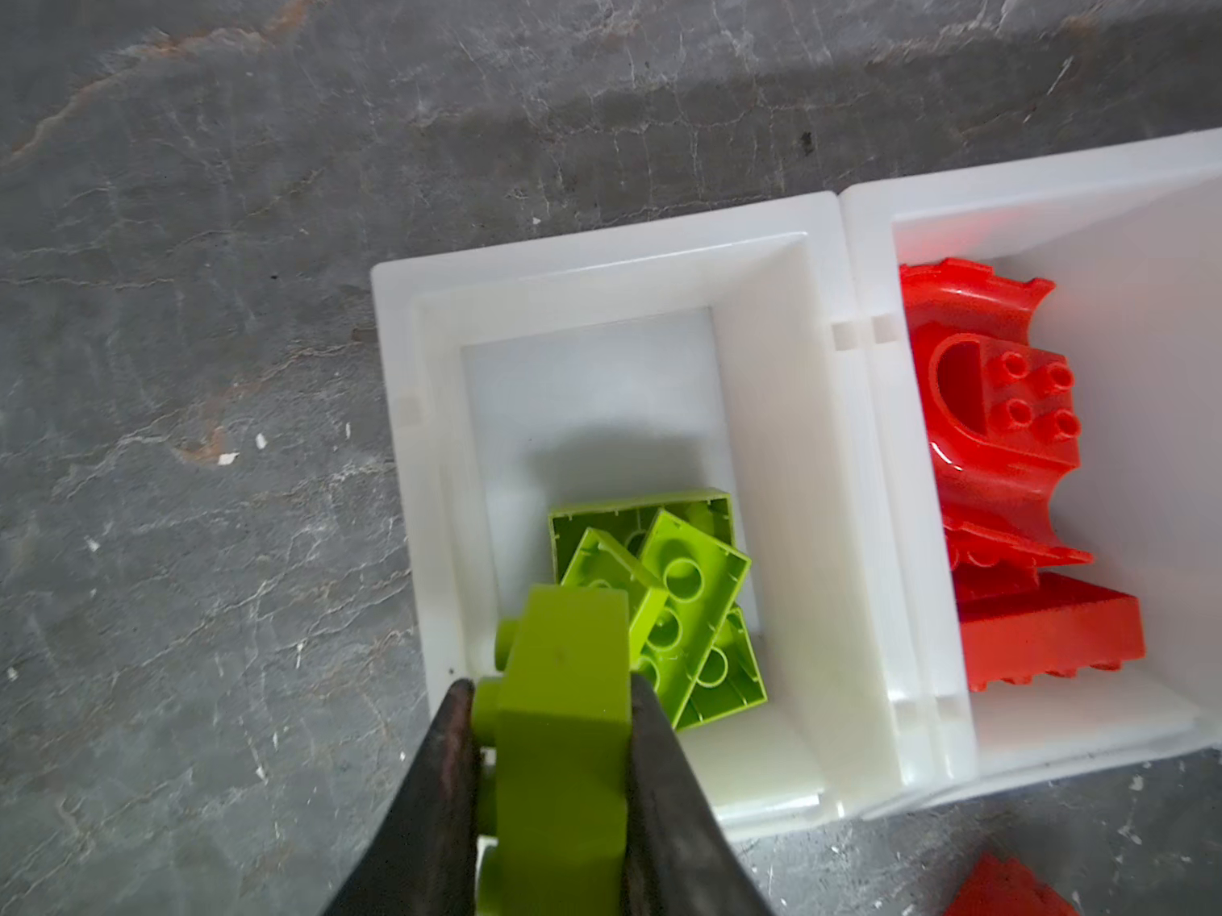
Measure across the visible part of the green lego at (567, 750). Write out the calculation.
Physical span ≈ 1.7 cm
Edges: (495, 750), (627, 750)
Apparent span = 627 − 495 = 132 px
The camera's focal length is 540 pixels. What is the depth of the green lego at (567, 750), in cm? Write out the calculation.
Distance from the camera = focal length × physical span / apparent span = 540 × 1.7 / 132 = 7.0 cm
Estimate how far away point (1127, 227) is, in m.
0.16
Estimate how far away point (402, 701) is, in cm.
20.6
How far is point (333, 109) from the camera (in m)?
0.21
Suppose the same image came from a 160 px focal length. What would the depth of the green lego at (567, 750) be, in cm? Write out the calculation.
Distance from the camera = focal length × physical span / apparent span = 160 × 1.7 / 132 = 2.1 cm
